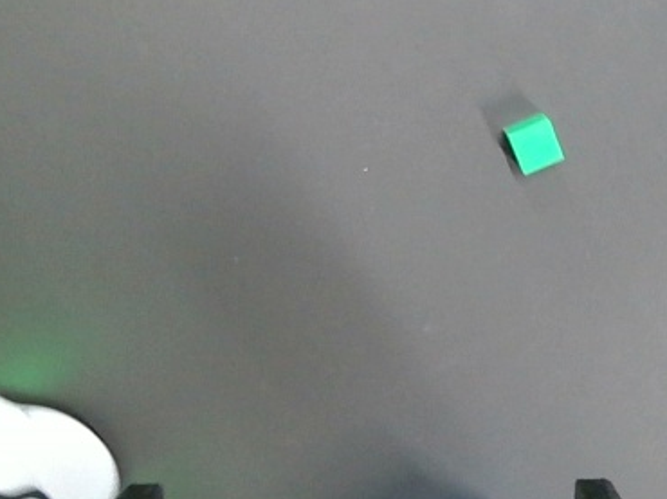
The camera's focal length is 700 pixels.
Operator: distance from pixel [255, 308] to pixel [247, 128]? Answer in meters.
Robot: Around 0.167 m, point to point.
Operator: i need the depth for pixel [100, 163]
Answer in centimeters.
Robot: Pixel [100, 163] sits about 63.4 cm away.
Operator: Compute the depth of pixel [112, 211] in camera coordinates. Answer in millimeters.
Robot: Depth: 648 mm.
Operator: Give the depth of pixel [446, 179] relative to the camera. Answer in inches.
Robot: Depth: 23.6 in.
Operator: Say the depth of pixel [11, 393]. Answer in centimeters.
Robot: It's 72.3 cm away.
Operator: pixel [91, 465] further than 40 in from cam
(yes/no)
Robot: No
